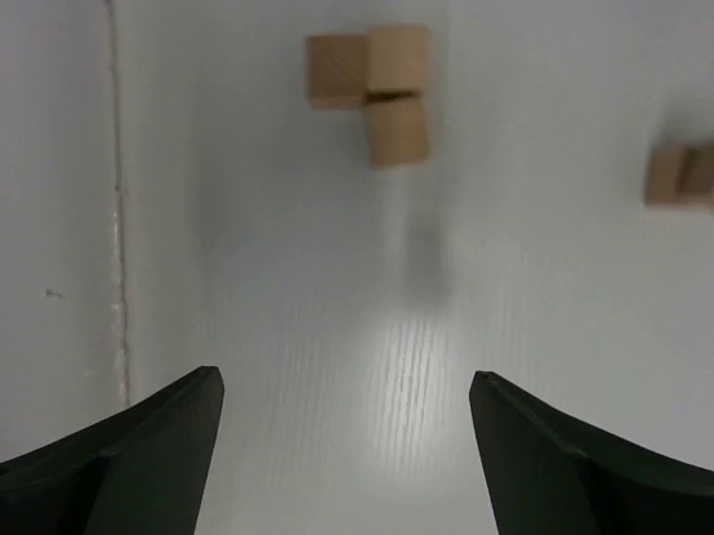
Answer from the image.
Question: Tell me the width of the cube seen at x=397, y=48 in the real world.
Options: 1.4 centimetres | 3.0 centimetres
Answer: 3.0 centimetres

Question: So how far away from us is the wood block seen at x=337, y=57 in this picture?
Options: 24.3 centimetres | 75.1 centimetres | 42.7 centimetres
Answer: 24.3 centimetres

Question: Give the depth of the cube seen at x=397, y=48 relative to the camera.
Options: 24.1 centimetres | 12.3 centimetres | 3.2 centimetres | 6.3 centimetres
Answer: 24.1 centimetres

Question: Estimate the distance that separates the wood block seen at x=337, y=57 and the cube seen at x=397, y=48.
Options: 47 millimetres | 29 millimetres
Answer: 29 millimetres

